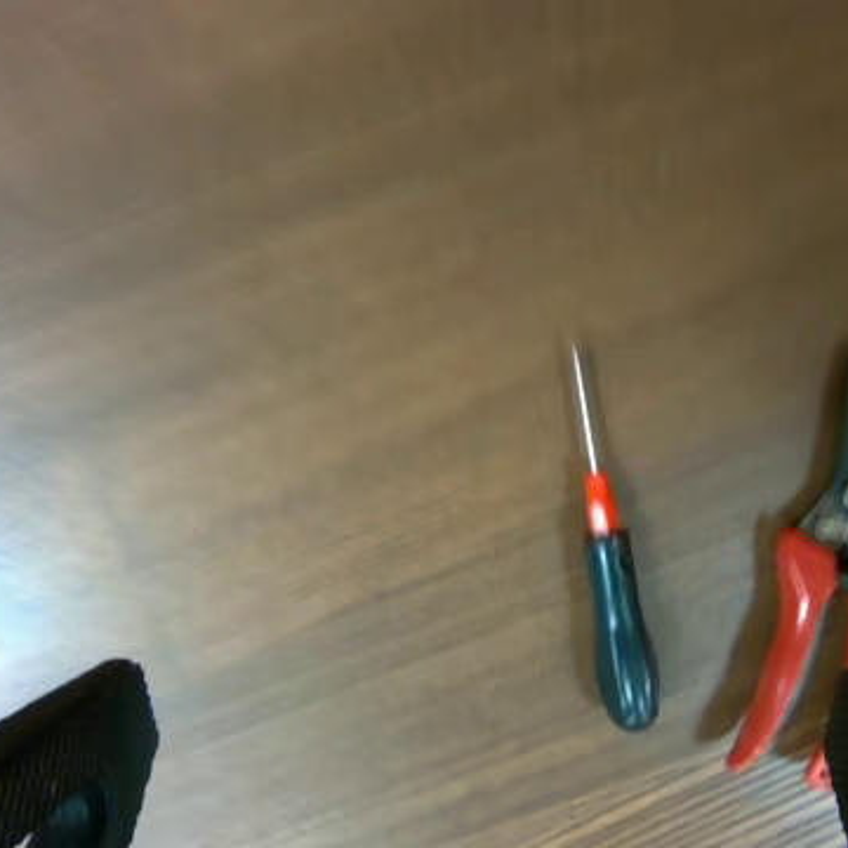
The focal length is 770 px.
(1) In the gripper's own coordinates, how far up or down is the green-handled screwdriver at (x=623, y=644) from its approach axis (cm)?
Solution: Move the gripper 12.6cm down.
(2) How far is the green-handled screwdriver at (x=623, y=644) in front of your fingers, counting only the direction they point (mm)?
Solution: Close to 157mm.
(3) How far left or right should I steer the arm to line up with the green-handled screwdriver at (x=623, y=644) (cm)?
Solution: That's 5.0cm right.
